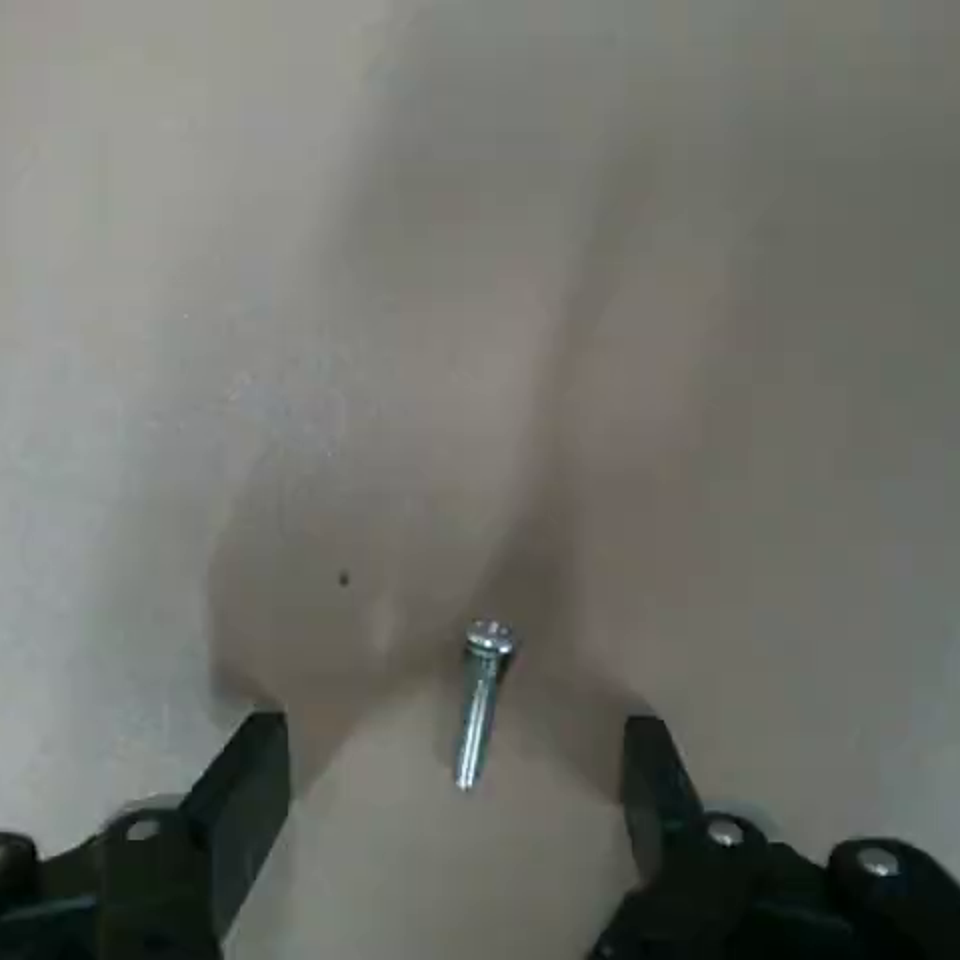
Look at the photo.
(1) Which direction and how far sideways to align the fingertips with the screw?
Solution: 0.2 in right.
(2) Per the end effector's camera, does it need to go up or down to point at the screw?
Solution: Up.
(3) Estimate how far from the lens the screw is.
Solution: 5.9 in.
